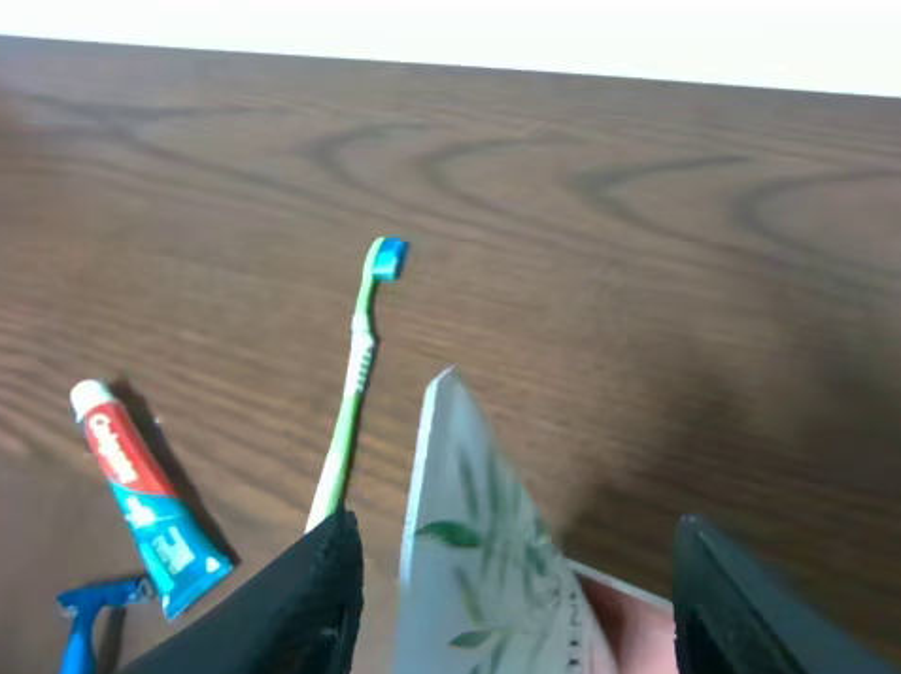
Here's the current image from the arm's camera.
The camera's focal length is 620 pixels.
The gripper's remaining advance to be level with the red-and-teal Colgate toothpaste tube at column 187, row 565 is 141 mm.
The side of the gripper that the red-and-teal Colgate toothpaste tube is on is the left.
The vertical component of the red-and-teal Colgate toothpaste tube's offset from the gripper axis, in the wrist image, is 144 mm down.
